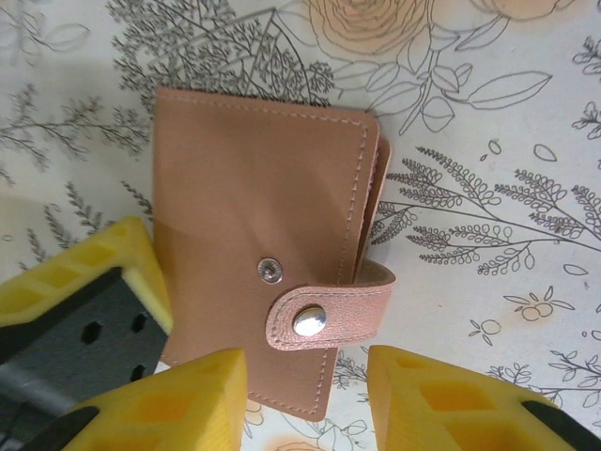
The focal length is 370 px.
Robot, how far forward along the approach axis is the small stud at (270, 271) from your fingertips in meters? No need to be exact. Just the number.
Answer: 0.04
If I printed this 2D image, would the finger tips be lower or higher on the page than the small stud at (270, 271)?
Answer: lower
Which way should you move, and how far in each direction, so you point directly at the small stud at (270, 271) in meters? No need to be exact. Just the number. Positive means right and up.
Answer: (-0.01, 0.01)
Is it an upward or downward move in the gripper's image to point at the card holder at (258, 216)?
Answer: up
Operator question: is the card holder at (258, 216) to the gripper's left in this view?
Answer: yes
